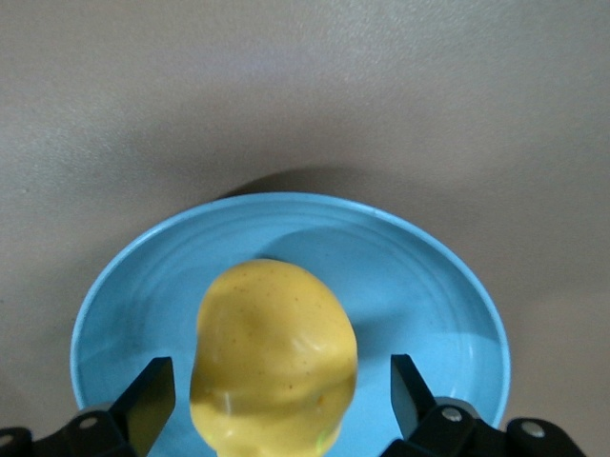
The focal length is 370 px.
> Any idea how far the point at <172, 85> is from the blue plate at <429, 287>?
14.0 centimetres.
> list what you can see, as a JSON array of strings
["yellow fruit-like object", "blue plate", "black gripper fingers", "grey-beige surface"]
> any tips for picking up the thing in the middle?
grip both sides gently, lift straight up
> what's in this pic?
A smooth yellow fruit-like object sits on a blue plate on a grey-beige surface, with two black gripper fingers at the bottom edge.
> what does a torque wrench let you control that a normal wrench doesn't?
how tightly a bolt is turned
> Estimate how far from the lens the point at <274, 357> is.
13.0 centimetres.
